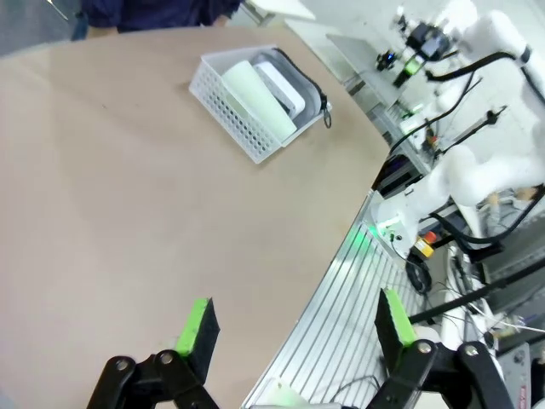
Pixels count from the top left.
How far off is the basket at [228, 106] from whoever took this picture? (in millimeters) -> Roughly 500mm.
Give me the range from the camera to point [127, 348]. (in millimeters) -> Roughly 281mm.
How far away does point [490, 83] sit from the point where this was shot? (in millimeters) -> Roughly 2740mm.
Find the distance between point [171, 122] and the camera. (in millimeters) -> Roughly 464mm.
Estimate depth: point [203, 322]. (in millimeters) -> Roughly 115mm.
